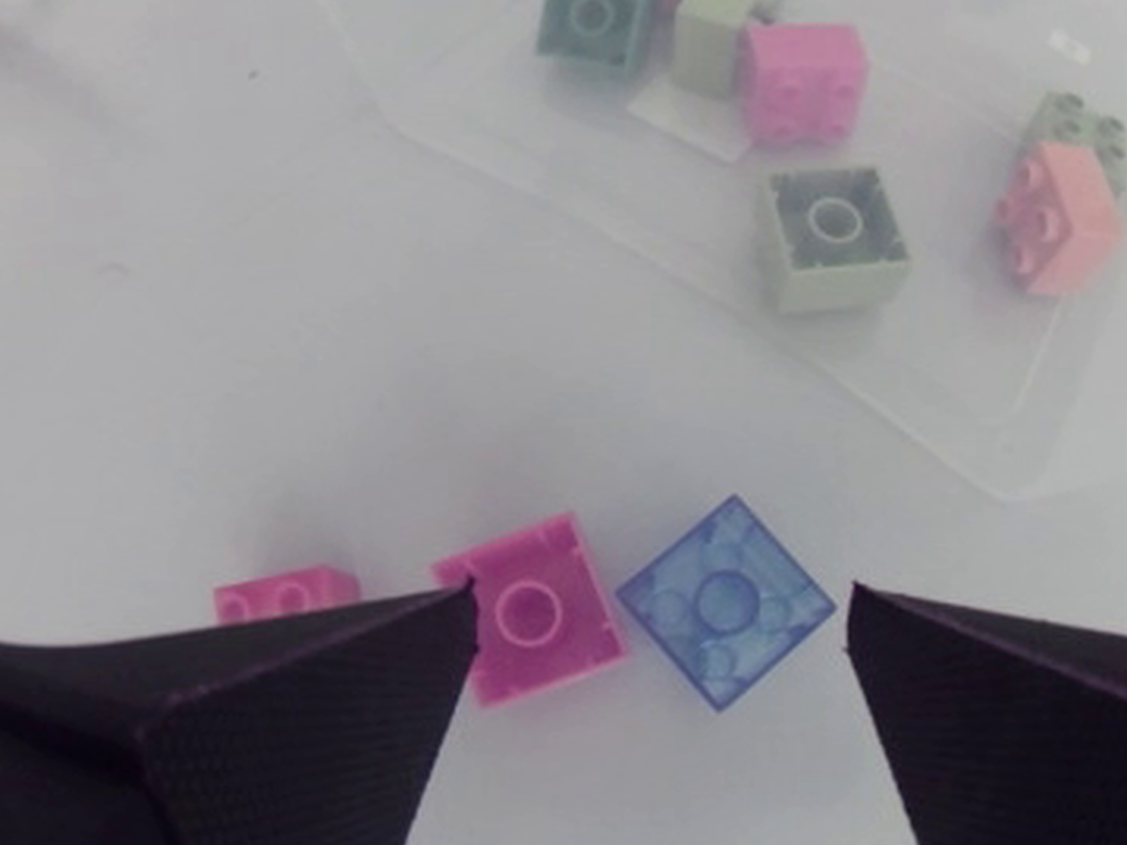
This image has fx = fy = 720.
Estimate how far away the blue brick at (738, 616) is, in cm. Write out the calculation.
Actual size ≈ 3.1 cm
Endpoints: (675, 543), (778, 662)
Apparent size = sqrt((778 - 675)^2 + (662 - 543)^2) = 157 px
Depth = focal length * actual size / apparent size = 720 * 3.1 / 157 = 14.2 cm
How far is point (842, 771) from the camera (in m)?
0.143
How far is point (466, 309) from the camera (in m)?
0.181
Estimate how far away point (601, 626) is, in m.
0.134
